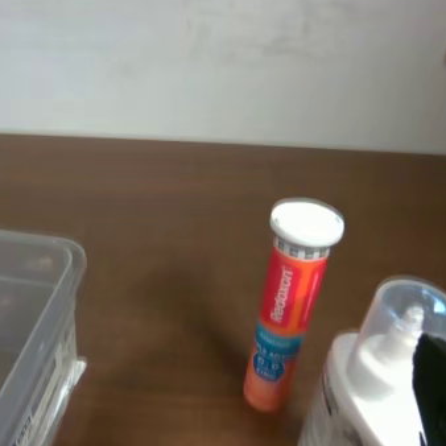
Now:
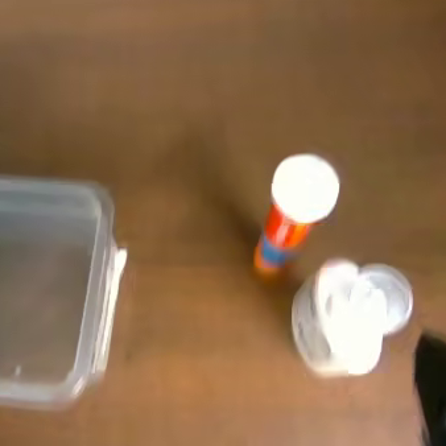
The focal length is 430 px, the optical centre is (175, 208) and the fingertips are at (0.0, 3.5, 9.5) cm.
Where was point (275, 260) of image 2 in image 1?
[271, 364]
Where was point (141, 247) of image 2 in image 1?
[106, 367]
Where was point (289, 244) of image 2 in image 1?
[290, 321]
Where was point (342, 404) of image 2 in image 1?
out of view
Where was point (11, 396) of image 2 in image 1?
out of view
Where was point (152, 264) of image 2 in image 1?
[117, 387]
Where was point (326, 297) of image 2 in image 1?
[346, 356]
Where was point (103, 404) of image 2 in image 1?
out of view
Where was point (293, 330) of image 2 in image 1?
out of view
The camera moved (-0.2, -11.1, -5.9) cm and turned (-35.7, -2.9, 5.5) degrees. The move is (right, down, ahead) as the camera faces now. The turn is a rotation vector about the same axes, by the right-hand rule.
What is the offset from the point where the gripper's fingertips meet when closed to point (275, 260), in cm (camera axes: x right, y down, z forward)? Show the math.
Match in image 1: (271, 364)
Lens distortion: small
Without the rotation = (271, 364) rotated by (35.7, 2.9, -5.5) degrees = (294, 76)
Disparity in y = 76 - 260 = -184 px
Pixels from centre = 76 - 208 = -132 px
Depth = (focal length × move down - pixels from centre × move ahead) / disparity = (430 × (-11.1) - (-132) × (-5.9)) / (-184) = (-4773 - 778.8) / (-184) = -5551.8 / (-184) = 30.2 cm
Right of the camera = (x - centre x) × depth / focal length = (275 - 175) × 30.2 / 430 = 7.0 cm
Down from the camera = (y - centre y) × depth / focal length = (260 - 208) × 30.2 / 430 = 3.7 cm
Offset = (right, down, depth) - fingertips = (7.0, 3.7, 30.2) - (0.0, 3.5, 9.5) = (7.0, 0.2, 20.7) cm
Between the fingers? no
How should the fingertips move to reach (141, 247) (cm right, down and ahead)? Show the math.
Match in image 1: (106, 367)
Lens distortion: small
Without the rotation = (106, 367) rotated by (35.7, 2.9, -5.5) degrees = (133, 94)
Disparity in y = 94 - 247 = -153 px
Pixels from centre = 94 - 208 = -114 px
Depth = (focal length × move down - pixels from centre × move ahead) / disparity = (430 × (-11.1) - (-114) × (-5.9)) / (-153) = (-4773 - 672.6) / (-153) = -5445.6 / (-153) = 35.6 cm
Right of the camera = (x - centre x) × depth / focal length = (141 - 175) × 35.6 / 430 = -2.8 cm
Down from the camera = (y - centre y) × depth / focal length = (247 - 208) × 35.6 / 430 = 3.2 cm
Offset = (right, down, depth) - fingertips = (-2.8, 3.2, 35.6) - (0.0, 3.5, 9.5) = (-2.8, -0.3, 26.1) cm
Between the fingers? no
